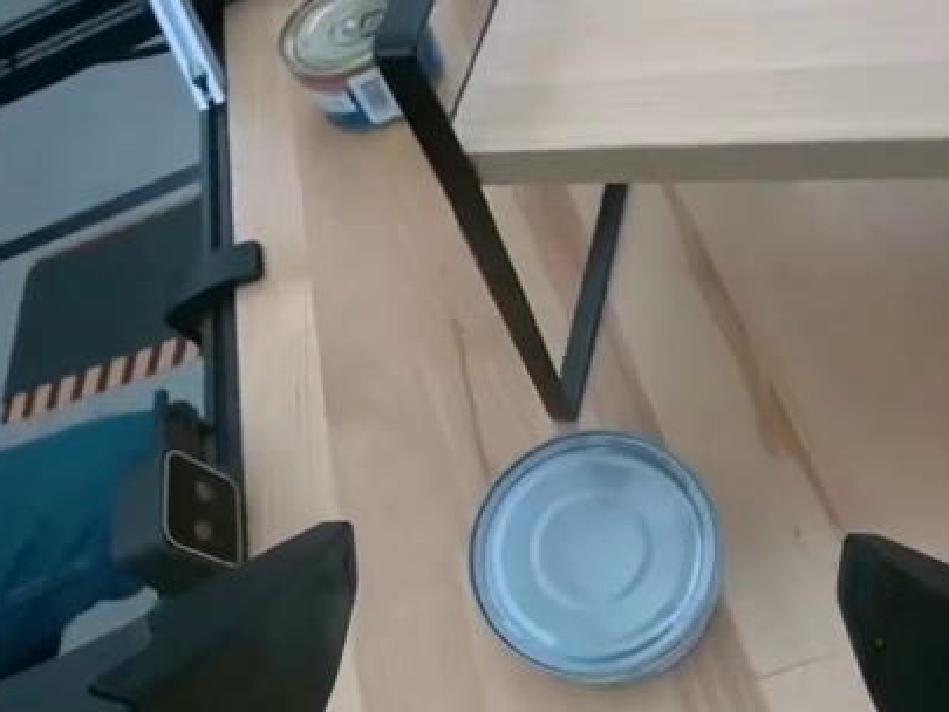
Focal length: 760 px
Relative to the end effector, the red-banded tin near (345, 38) falls on the left.
The forward offset of the red-banded tin near (345, 38) from the gripper's fingertips along the approach axis is 36.1 cm.
Seen from the wrist camera, the red-banded tin near (345, 38) sits off the gripper axis vertically, at 10.9 cm up.
